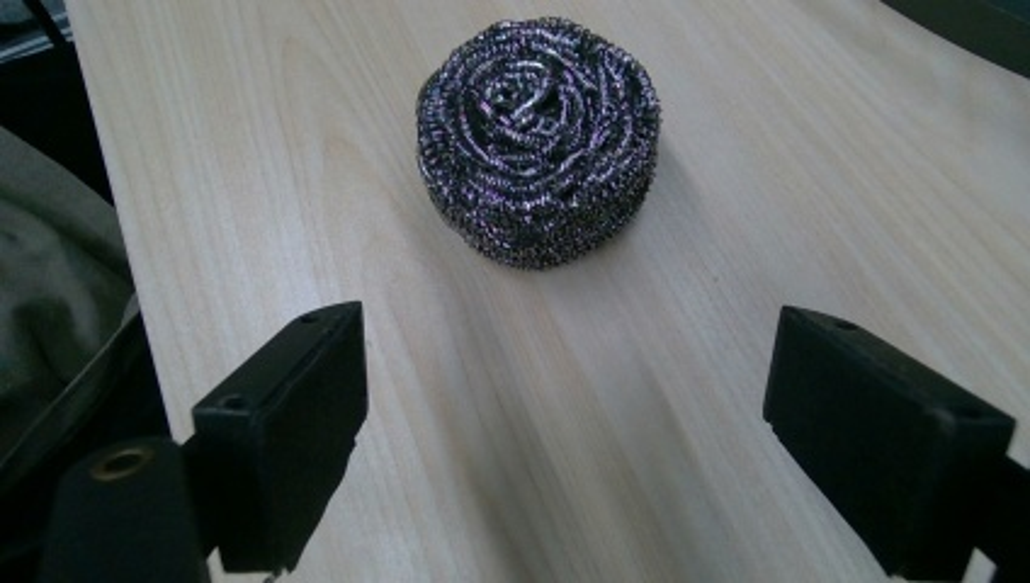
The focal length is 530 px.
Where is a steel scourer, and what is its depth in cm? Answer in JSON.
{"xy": [540, 139], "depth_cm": 11.4}
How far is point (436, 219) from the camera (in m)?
0.15
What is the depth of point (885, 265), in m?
0.14
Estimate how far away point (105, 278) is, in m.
0.27
